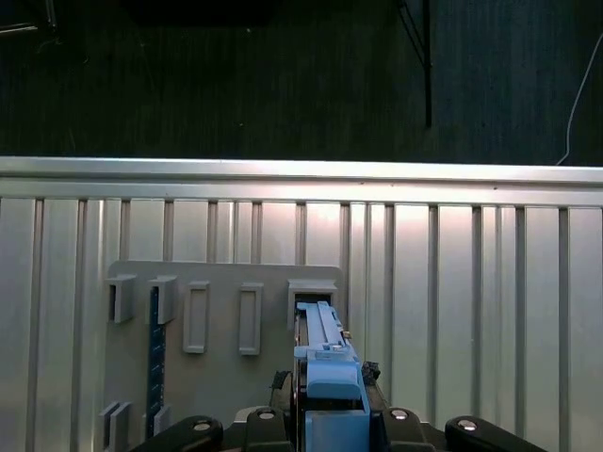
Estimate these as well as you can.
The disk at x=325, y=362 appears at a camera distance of 13 cm.
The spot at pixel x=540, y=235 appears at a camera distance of 33 cm.
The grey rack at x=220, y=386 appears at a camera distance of 32 cm.
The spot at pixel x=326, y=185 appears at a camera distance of 34 cm.
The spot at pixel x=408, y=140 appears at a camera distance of 115 cm.
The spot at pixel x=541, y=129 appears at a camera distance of 117 cm.
